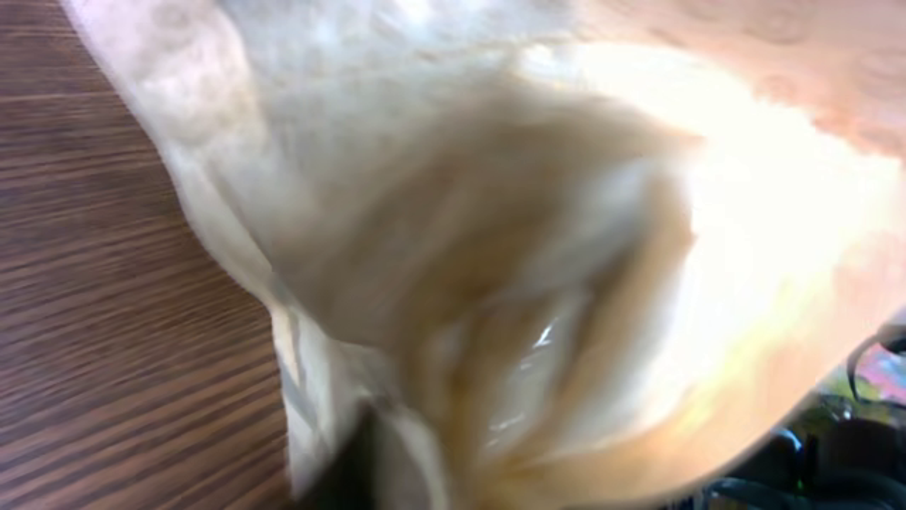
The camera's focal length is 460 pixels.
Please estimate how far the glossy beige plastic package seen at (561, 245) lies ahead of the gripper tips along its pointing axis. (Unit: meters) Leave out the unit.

0.085

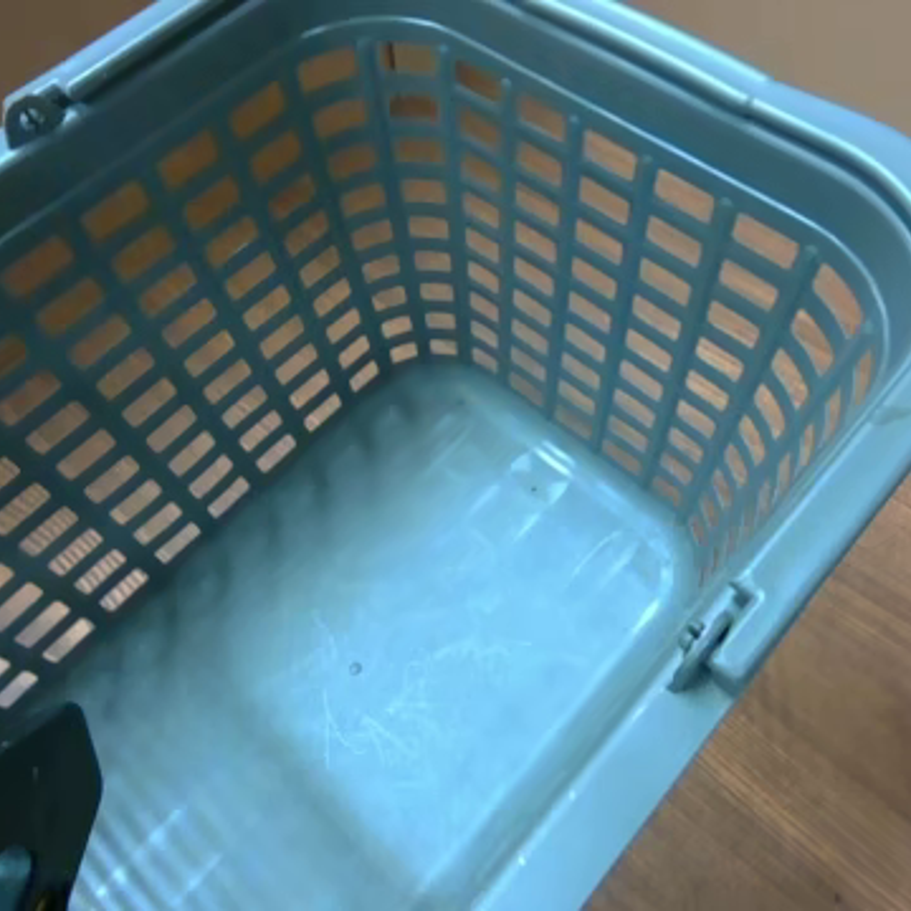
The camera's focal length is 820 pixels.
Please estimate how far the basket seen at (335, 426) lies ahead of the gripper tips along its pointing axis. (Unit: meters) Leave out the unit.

0.382

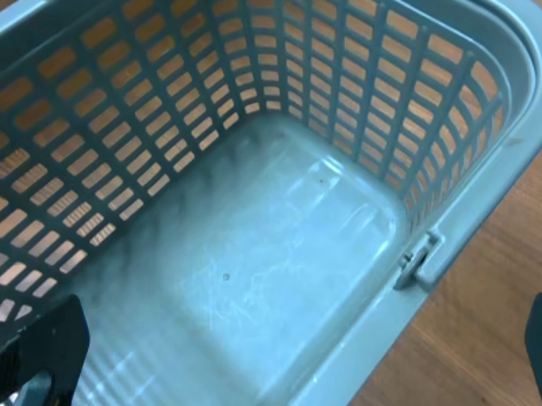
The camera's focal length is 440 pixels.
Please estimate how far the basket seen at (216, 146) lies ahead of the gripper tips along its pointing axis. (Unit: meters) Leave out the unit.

0.384

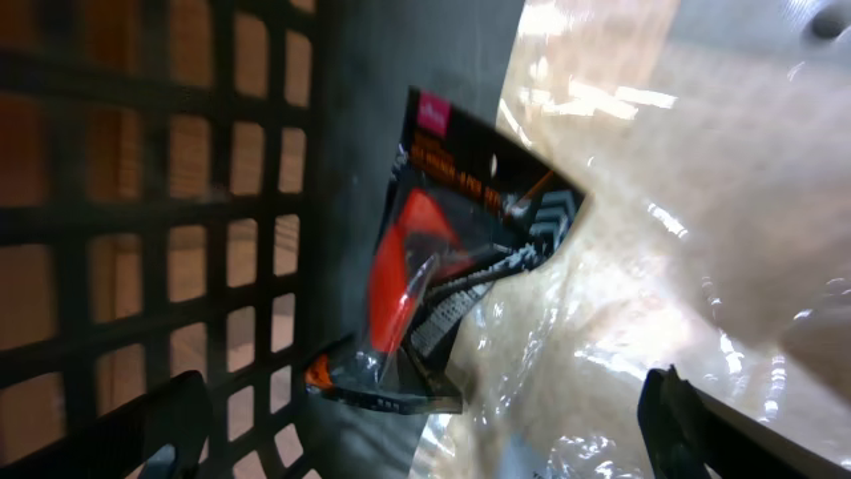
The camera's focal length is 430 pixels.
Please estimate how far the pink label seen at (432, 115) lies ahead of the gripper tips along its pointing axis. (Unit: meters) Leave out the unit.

0.098

